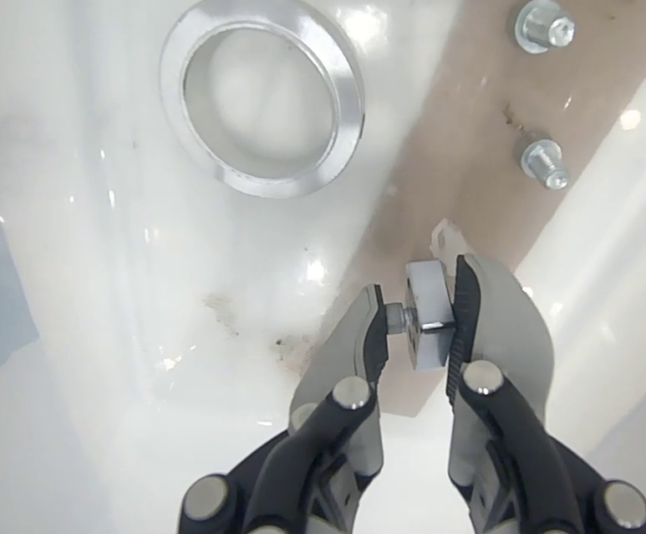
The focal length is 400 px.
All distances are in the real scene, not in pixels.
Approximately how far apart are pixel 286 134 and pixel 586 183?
99mm

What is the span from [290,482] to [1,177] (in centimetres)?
13.3

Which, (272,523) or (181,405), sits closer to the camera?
(272,523)

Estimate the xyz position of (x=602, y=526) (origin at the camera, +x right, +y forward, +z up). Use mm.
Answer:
(45, 55, -43)

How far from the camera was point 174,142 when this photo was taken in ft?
0.42

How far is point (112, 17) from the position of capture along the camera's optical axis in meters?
0.11

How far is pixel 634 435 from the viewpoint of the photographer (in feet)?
0.61

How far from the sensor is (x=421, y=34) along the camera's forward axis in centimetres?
10.4

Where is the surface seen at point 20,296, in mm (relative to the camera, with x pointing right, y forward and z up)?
(-112, 166, -11)

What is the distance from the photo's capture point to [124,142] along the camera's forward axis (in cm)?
12.9

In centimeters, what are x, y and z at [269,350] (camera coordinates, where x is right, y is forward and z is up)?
(-2.1, 17.6, -3.6)

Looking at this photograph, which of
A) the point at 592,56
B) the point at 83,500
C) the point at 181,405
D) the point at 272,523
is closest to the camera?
the point at 272,523

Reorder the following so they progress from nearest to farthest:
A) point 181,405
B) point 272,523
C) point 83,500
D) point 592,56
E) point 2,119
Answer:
point 272,523, point 592,56, point 2,119, point 181,405, point 83,500

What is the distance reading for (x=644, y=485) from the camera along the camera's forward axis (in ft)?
0.56

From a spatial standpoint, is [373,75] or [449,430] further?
[449,430]

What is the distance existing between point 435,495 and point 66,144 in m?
0.28

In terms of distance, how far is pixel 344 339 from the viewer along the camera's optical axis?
0.350ft

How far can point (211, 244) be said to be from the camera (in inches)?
5.81

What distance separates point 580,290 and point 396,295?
7.7cm

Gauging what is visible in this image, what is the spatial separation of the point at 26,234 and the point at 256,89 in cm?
9.7

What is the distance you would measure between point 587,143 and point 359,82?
0.07m

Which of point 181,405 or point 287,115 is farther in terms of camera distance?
point 181,405

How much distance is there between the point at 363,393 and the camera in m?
0.09
